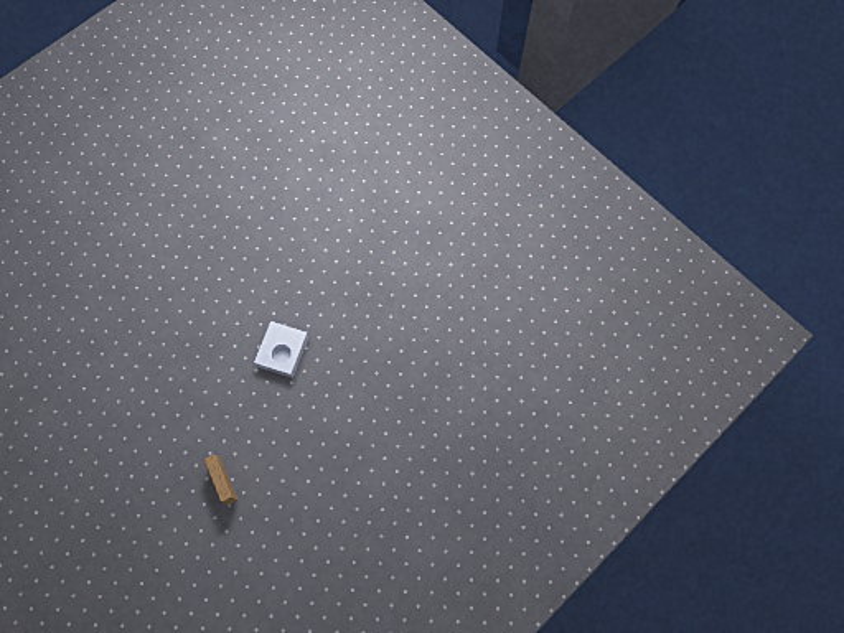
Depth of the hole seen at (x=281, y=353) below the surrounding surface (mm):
14 mm
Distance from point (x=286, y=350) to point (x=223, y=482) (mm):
189 mm
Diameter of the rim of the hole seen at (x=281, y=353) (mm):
26 mm
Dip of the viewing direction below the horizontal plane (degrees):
71°
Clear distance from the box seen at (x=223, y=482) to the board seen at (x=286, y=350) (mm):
126 mm
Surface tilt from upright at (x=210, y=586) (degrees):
90°
